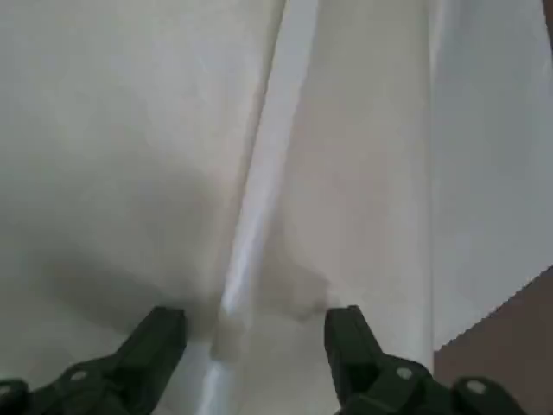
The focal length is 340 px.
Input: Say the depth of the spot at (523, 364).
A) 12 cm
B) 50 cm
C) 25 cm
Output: C) 25 cm
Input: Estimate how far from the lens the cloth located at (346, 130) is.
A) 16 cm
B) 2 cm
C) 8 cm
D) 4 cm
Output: A) 16 cm
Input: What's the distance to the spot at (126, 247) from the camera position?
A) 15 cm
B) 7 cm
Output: A) 15 cm
